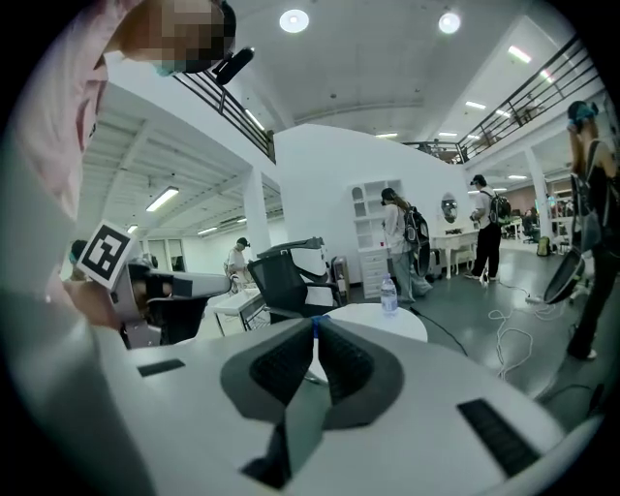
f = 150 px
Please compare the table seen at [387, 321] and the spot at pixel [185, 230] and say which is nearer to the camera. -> the table seen at [387, 321]
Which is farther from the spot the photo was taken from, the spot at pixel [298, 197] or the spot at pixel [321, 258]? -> the spot at pixel [298, 197]
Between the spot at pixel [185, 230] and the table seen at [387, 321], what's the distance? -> 640 centimeters
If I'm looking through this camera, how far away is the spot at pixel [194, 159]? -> 159 centimeters
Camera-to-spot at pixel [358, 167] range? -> 248 centimeters
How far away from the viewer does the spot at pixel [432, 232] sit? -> 232 centimeters
